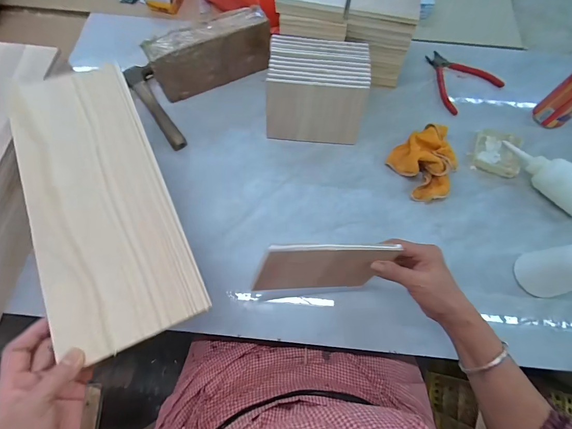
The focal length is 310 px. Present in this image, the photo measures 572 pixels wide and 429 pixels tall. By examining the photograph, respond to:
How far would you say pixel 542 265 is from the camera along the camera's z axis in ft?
1.399

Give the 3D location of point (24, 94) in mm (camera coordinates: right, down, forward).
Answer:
(-375, -172, 441)

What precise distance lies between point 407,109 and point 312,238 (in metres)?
0.309

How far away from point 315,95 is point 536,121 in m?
0.417

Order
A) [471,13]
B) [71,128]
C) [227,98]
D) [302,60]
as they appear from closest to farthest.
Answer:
[71,128], [302,60], [227,98], [471,13]

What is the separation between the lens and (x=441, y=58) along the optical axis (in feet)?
1.997

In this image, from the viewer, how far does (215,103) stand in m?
0.564

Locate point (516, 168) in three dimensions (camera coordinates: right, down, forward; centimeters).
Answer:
(38.1, -7.6, 51.0)

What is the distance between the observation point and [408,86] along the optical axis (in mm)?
571

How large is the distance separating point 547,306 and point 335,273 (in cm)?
33.6

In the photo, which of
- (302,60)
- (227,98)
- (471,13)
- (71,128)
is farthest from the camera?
(471,13)

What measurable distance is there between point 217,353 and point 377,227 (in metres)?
0.312

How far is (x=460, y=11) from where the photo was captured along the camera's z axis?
668mm

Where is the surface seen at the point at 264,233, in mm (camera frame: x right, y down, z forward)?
(-33, 29, 478)

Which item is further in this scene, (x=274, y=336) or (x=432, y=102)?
(x=432, y=102)

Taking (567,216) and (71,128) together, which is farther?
(567,216)

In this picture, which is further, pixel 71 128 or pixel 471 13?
pixel 471 13

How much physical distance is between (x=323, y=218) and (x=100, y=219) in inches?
12.05

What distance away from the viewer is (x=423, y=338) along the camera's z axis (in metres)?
0.419

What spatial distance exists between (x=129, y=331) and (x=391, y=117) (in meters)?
0.522

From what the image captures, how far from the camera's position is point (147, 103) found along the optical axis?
0.554m

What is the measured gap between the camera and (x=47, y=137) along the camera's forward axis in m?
0.406

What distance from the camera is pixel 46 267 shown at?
338mm
